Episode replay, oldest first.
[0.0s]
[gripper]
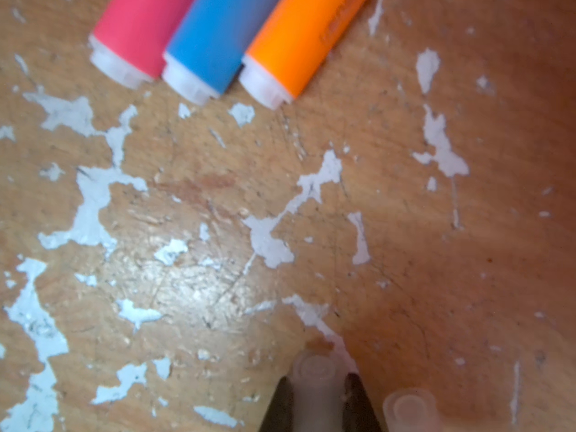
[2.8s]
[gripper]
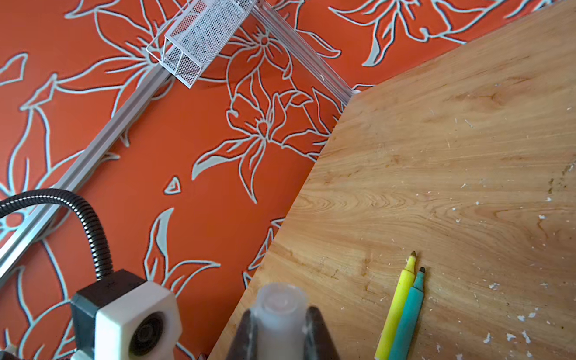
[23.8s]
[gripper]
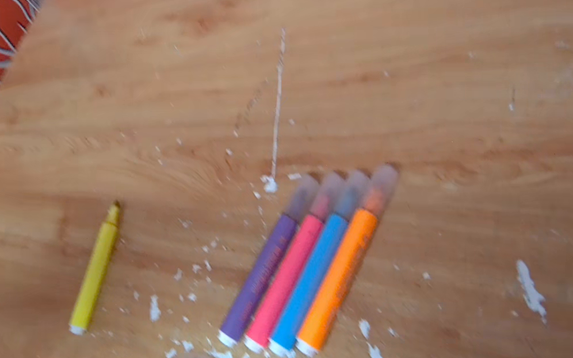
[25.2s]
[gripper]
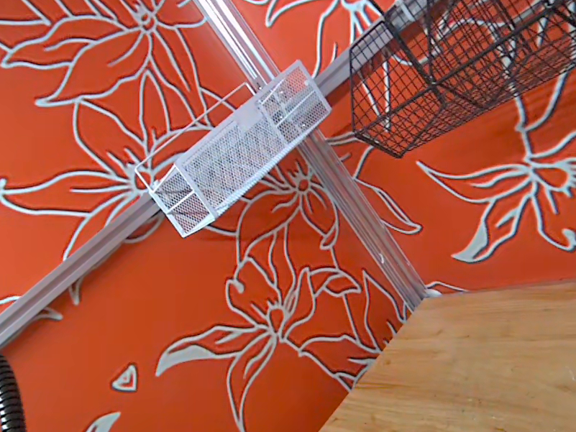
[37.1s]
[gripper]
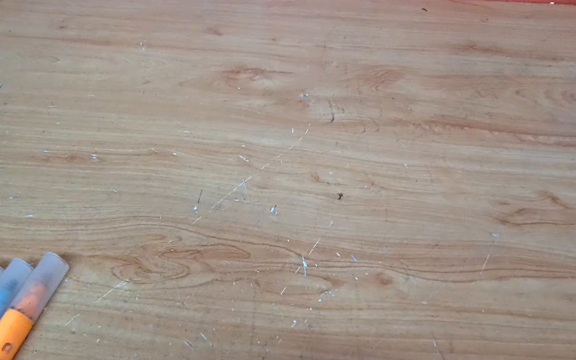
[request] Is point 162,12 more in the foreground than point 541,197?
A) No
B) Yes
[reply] A)
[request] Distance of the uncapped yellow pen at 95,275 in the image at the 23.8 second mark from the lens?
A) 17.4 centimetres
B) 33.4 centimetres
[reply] B)
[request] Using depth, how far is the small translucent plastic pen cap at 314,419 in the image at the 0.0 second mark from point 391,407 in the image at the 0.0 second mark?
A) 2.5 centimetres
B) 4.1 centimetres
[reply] A)
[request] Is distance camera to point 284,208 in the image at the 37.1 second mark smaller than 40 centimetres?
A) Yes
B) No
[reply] A)
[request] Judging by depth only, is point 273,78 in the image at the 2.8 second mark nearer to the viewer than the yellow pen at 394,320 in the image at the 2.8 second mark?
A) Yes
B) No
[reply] B)
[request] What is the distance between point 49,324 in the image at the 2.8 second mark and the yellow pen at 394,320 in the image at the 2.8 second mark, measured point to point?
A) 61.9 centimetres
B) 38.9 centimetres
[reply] A)
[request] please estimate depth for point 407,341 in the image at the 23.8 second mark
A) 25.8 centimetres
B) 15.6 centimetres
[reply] A)
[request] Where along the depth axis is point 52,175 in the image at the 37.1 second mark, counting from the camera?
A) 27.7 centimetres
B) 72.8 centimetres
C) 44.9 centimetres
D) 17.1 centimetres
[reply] A)
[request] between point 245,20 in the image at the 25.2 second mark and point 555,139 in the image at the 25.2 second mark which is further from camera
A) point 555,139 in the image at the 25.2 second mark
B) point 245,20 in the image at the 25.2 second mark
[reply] B)
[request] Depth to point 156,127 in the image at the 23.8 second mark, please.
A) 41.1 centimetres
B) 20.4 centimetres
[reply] A)
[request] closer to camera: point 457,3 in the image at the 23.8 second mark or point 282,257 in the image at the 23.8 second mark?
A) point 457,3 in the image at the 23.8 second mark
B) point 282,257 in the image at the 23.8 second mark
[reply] B)
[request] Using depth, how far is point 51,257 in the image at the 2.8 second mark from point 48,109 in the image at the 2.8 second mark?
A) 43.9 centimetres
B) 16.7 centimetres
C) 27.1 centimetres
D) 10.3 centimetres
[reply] C)
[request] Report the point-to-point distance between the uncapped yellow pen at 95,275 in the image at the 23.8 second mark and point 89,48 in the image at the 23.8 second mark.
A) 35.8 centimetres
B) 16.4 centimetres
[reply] A)
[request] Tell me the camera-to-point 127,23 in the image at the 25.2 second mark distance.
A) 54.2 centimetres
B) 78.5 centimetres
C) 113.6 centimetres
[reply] B)
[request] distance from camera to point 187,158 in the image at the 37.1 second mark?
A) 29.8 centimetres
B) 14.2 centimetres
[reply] A)
